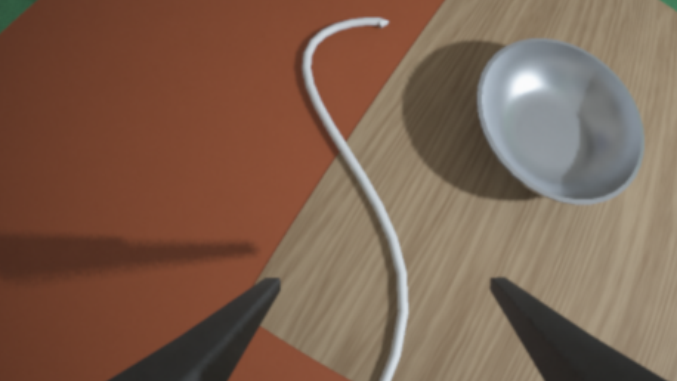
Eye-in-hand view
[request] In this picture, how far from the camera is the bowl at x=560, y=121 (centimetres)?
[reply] 26.8
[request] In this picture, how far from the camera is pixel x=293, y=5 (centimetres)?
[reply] 32.0
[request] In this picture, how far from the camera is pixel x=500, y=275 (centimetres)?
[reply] 24.1
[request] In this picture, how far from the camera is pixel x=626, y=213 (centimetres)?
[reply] 24.6
